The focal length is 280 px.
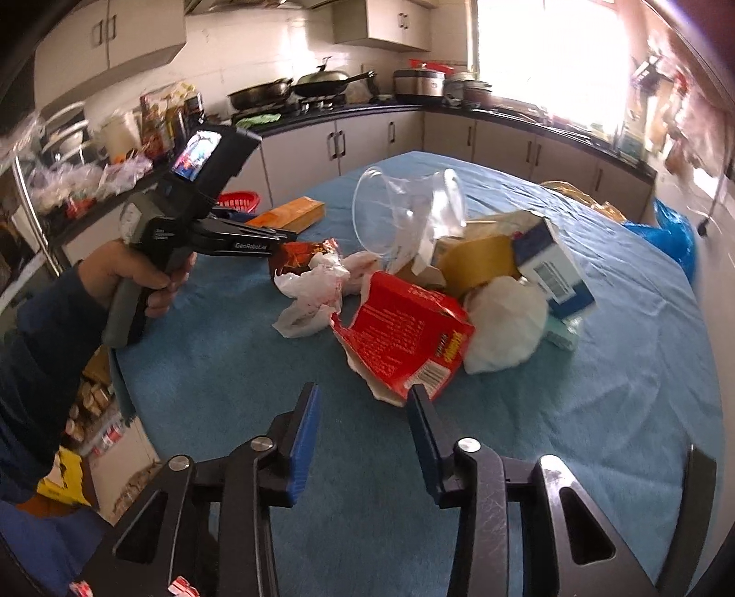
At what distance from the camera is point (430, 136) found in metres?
1.50

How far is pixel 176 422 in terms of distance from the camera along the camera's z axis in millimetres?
160

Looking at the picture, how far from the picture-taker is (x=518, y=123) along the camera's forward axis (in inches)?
42.92

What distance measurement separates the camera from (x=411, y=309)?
179mm

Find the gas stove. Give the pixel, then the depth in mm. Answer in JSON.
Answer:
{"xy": [317, 104], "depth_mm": 1054}

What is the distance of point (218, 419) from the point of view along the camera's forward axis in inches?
6.47

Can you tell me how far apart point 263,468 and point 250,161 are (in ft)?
3.52

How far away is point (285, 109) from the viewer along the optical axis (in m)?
1.01

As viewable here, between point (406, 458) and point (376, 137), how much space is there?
1516 mm

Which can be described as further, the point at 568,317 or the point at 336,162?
the point at 336,162

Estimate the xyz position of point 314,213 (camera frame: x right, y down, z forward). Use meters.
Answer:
(-0.058, -0.125, 0.322)

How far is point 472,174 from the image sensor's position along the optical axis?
0.48 m

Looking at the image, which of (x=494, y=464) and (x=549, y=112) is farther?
(x=549, y=112)

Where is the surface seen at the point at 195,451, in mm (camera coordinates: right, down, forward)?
(-111, 89, 146)

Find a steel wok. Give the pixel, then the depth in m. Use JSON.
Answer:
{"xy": [332, 82], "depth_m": 1.061}

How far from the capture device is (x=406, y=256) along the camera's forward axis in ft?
0.66

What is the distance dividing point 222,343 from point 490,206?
0.40 meters

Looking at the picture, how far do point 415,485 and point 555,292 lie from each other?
6.35 inches

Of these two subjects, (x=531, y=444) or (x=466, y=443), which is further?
(x=531, y=444)
